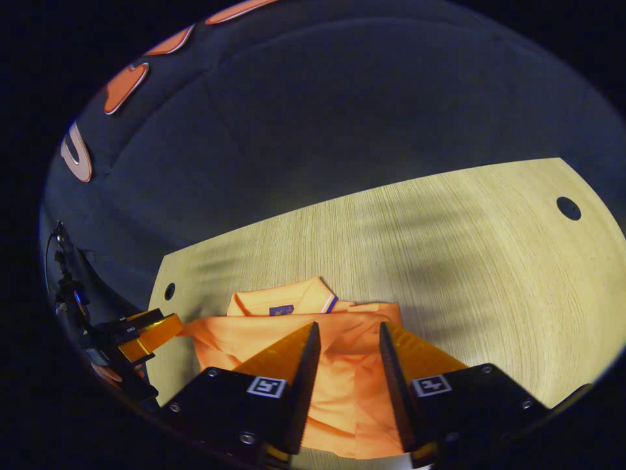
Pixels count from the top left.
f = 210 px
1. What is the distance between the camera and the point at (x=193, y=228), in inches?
16.9 inches.
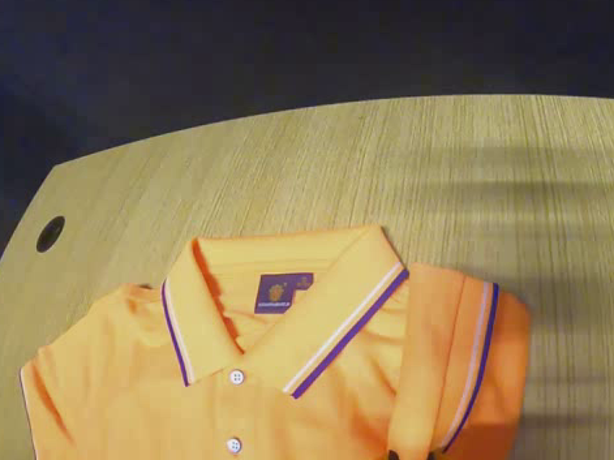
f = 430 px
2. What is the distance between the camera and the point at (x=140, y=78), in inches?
14.9 inches.
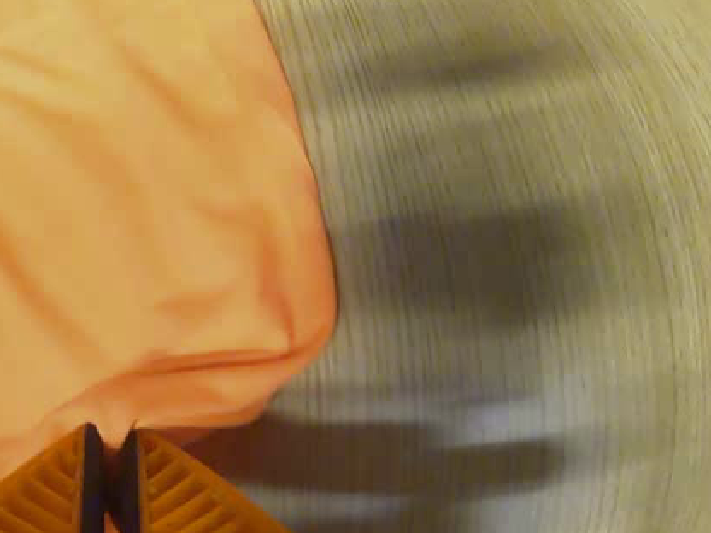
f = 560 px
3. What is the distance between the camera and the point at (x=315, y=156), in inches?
7.5 inches.
